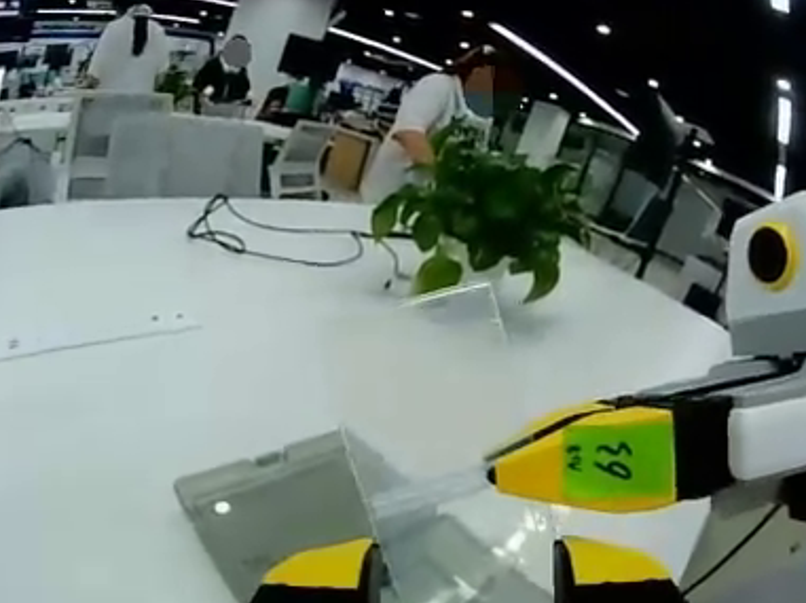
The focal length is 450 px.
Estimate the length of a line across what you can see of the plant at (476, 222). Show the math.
True size: about 27.5 cm
Edge pixels: (397, 192), (559, 254)
Size in the image = sqrt((559 - 397)^2 + (254 - 192)^2) = 173 px
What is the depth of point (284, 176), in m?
2.474
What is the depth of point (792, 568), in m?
0.241
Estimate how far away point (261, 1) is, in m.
3.660
